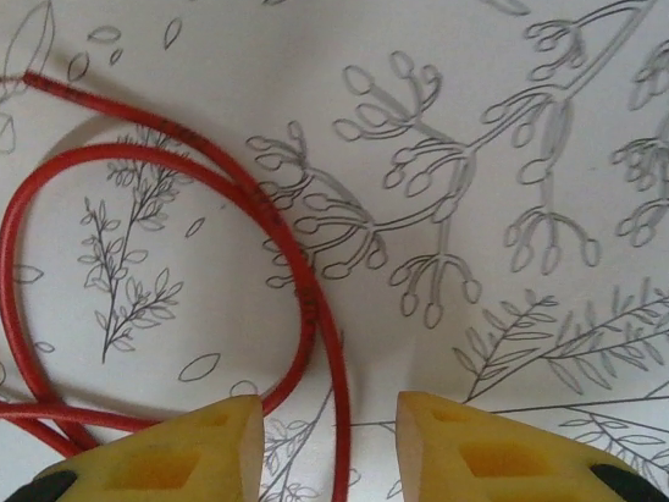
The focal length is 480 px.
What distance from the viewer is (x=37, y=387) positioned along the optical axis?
109 millimetres

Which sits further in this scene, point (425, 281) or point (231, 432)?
point (425, 281)

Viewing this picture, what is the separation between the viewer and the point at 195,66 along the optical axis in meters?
0.09

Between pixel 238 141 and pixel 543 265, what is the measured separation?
65mm

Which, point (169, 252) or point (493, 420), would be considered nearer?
point (493, 420)

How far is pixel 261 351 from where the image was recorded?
0.340ft

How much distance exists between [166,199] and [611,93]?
8.8 cm

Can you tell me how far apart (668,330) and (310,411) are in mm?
74

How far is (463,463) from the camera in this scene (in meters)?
0.07

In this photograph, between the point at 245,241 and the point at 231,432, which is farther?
the point at 245,241

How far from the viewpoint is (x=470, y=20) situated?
0.09 m

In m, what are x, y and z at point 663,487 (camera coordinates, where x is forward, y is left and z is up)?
(0.101, -0.069, -0.049)

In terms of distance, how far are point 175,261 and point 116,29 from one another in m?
0.05

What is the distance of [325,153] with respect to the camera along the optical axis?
9.4 centimetres

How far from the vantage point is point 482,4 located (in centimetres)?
8.5

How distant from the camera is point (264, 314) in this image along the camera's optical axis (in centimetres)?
10.2

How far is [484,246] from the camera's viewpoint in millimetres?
94

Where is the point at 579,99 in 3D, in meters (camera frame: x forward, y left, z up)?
(0.087, -0.045, 0.028)

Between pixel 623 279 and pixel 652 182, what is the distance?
0.062 feet

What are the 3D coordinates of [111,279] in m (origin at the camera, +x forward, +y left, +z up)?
(0.103, 0.049, -0.006)

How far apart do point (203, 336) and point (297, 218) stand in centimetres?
3.4
